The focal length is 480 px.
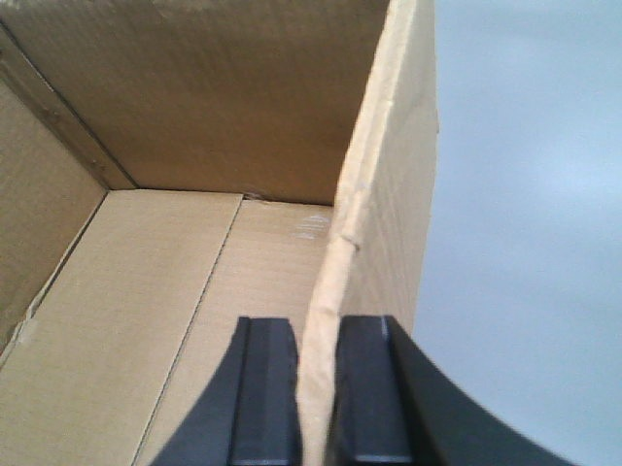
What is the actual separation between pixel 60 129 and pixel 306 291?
0.226m

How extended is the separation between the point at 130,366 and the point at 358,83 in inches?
9.27

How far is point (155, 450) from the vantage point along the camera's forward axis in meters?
0.293

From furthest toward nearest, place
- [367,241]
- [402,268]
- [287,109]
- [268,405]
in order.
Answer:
[287,109] > [402,268] > [367,241] > [268,405]

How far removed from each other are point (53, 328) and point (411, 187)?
0.307 meters

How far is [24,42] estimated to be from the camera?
12.26 inches

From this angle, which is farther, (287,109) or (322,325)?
(287,109)

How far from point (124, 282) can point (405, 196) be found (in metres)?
0.278

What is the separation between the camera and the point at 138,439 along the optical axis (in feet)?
0.976

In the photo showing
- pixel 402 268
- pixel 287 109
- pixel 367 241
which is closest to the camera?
pixel 367 241

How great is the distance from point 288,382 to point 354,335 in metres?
0.017

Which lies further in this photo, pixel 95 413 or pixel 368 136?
pixel 95 413

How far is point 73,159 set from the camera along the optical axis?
39.5cm

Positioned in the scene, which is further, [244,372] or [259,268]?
[259,268]

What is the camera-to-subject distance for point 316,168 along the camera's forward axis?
0.334 metres

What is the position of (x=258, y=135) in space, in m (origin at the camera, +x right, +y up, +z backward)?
(-0.035, 0.054, -0.317)

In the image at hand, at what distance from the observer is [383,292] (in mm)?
142

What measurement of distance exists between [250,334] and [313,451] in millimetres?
28

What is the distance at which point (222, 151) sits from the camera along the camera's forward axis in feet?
1.120

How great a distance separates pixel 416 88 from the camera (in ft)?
0.496

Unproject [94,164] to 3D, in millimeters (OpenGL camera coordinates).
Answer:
(-178, 44, -400)

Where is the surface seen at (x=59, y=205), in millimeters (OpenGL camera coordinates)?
(-201, 9, -389)

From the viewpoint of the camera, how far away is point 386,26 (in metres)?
0.136
